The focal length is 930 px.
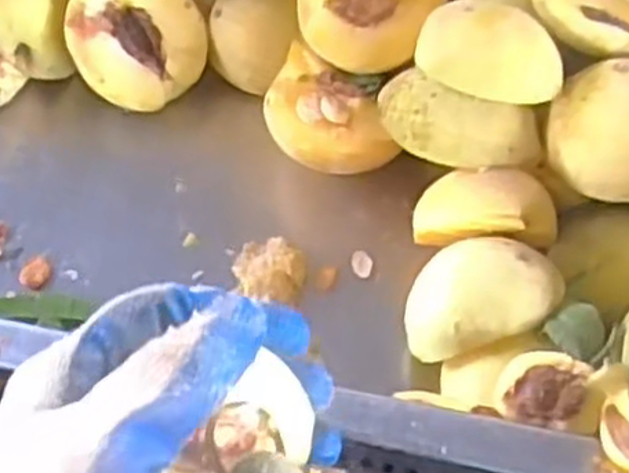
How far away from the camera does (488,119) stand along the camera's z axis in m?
0.400

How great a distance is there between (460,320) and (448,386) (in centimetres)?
3.5

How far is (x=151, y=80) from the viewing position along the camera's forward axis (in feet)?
1.586

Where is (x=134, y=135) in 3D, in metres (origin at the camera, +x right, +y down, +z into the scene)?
(-0.097, -0.054, 0.501)

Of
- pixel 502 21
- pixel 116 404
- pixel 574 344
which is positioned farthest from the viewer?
pixel 502 21

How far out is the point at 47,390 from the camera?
10.28 inches

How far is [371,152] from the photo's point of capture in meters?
0.437

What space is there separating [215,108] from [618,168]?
22.6cm

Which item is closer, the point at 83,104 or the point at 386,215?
the point at 386,215

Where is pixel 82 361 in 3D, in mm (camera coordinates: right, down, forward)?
(-68, 37, 270)

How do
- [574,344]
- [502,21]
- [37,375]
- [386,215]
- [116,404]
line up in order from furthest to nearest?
[386,215] > [502,21] > [574,344] > [37,375] > [116,404]

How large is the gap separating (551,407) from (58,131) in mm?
306

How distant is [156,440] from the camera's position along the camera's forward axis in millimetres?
238

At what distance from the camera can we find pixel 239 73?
49.1 centimetres

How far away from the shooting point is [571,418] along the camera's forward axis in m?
0.345

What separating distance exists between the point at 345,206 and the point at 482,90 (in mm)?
100

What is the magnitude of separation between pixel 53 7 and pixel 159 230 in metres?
0.139

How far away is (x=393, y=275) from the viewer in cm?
43.4

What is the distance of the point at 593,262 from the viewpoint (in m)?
0.413

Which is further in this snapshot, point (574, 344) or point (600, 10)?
point (600, 10)

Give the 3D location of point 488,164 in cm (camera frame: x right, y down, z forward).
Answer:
(7.5, -3.1, 40.1)

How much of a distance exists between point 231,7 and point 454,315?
21.7cm

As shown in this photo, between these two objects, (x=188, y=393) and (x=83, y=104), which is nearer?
(x=188, y=393)
